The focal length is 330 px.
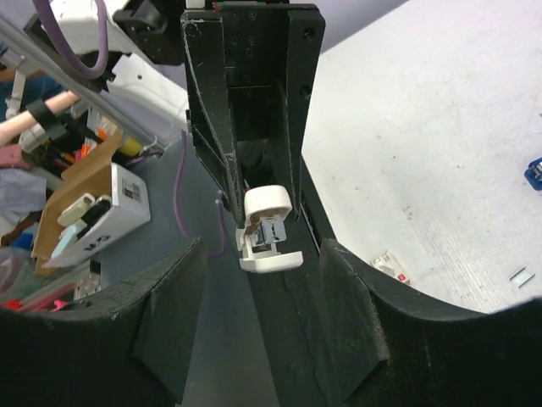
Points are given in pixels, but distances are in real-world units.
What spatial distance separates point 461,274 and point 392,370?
1.449 feet

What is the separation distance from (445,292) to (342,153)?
0.291 metres

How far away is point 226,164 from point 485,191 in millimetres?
426

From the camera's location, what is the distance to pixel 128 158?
868 millimetres

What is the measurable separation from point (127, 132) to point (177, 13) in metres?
0.614

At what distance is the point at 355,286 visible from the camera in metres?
0.092

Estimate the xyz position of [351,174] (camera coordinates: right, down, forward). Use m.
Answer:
(0.145, -0.049, 0.584)

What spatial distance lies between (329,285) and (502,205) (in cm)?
43.8

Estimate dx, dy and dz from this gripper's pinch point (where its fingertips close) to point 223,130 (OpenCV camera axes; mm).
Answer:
(-24, -61, 47)

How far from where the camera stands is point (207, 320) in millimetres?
595

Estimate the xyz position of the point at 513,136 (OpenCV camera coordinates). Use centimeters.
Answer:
(35.7, -9.7, 48.1)

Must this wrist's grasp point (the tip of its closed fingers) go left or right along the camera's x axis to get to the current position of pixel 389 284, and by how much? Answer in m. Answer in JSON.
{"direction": "right", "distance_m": 0.036}

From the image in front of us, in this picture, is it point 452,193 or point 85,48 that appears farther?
point 452,193

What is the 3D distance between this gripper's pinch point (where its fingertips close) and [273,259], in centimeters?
5.1

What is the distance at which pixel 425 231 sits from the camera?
1.584ft

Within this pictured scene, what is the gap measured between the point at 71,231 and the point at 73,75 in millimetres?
376

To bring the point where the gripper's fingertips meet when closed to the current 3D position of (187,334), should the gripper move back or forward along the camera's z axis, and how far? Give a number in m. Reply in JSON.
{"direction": "back", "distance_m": 0.034}

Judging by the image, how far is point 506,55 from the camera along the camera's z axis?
541 millimetres

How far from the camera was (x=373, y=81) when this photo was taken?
0.651 metres

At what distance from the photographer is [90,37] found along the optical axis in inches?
15.58

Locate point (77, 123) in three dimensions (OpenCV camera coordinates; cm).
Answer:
(-48.1, -19.8, 82.9)

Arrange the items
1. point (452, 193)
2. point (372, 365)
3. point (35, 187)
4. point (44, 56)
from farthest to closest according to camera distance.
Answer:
point (35, 187) → point (44, 56) → point (452, 193) → point (372, 365)

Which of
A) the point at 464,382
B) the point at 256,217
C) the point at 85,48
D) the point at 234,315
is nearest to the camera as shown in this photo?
the point at 464,382

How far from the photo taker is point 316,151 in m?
0.646

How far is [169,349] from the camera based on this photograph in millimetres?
94

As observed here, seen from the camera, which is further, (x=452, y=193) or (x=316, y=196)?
(x=316, y=196)

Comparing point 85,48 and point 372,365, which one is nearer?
point 372,365
